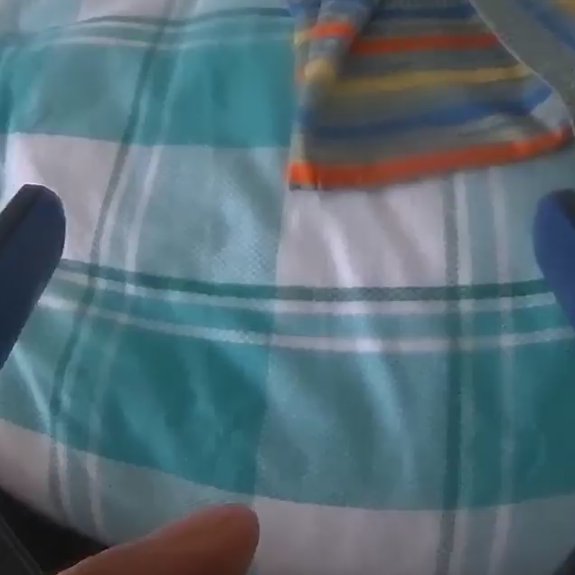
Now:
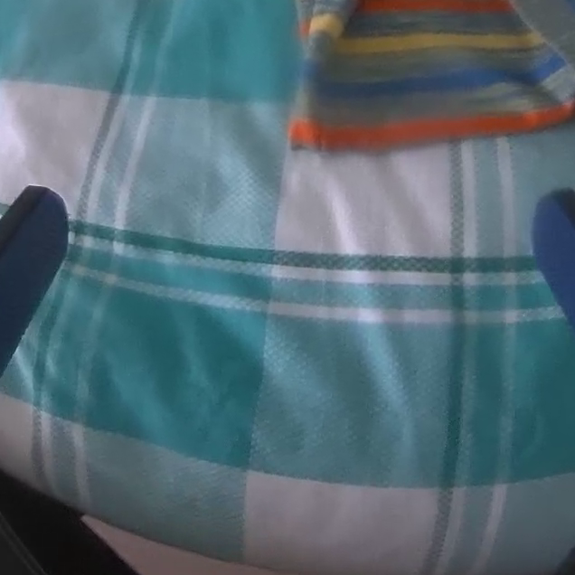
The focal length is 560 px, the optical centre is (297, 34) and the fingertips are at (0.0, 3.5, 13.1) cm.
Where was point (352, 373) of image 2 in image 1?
[352, 400]
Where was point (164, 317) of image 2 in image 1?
[172, 353]
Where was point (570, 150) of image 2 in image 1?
[562, 175]
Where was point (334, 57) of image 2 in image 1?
[328, 100]
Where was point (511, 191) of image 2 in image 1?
[503, 219]
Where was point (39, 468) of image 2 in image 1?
[56, 499]
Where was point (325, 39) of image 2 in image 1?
[319, 83]
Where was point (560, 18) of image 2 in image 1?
[544, 48]
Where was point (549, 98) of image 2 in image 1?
[538, 126]
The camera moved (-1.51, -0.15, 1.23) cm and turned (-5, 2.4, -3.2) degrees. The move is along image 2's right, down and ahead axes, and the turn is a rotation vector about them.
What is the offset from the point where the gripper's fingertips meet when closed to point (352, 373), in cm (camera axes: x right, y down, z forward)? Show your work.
Same point in image 1: (352, 400)
Lens distortion: large, but it mostly cancels out here
Without the rotation = (352, 400) rotated by (5, -2.4, 3.2) degrees = (308, 335)
Shift in x = 308 - 352 = -44 px
Pixels from centre = 308 - 297 = 11 px
Depth = (focal length · move right - pixels from centre · move ahead) / shift = (560 · (-1.51) - 11 · 1.23) / (-44) = (-845.6 - 13.53) / (-44) = -859.13 / (-44) = 19.5 cm
Right of the camera ≈ 2.2 cm
Down from the camera ≈ 13.7 cm
Offset = (right, down, depth) - fingertips = (2.2, 13.7, 19.5) - (0.0, 3.5, 13.1) = (2.2, 10.2, 6.4) cm
Would the fingertips close on that exact spot? no
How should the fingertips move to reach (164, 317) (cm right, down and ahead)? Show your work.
Same point in image 1: (172, 353)
Lens distortion: too large to triangulate
Depth by eye ≈ 21.0 cm
Right of the camera ≈ -5.7 cm
Down from the camera ≈ 12.0 cm
Offset = (right, down, depth) - fingertips = (-5.7, 12.0, 21.0) - (0.0, 3.5, 13.1) = (-5.7, 8.5, 7.9) cm
Would the fingertips close on that exact spot? no
